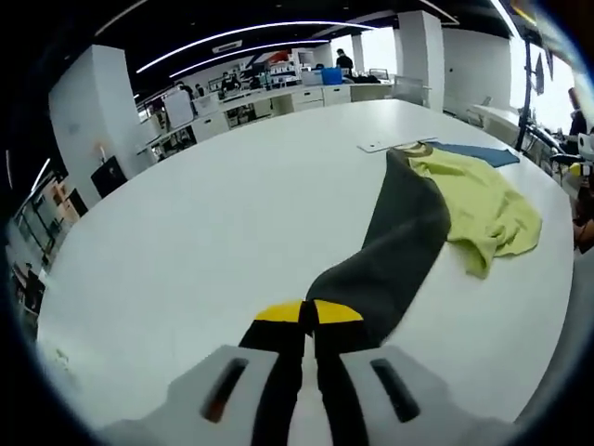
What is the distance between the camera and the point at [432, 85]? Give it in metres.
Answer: 2.623 m.
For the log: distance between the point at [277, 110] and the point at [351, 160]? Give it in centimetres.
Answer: 273.6 cm.
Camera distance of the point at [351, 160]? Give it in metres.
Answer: 0.409 m.
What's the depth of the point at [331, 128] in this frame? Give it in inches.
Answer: 23.2 in.
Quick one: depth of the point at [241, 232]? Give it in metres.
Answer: 0.287 m.
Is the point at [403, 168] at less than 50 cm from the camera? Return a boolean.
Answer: True
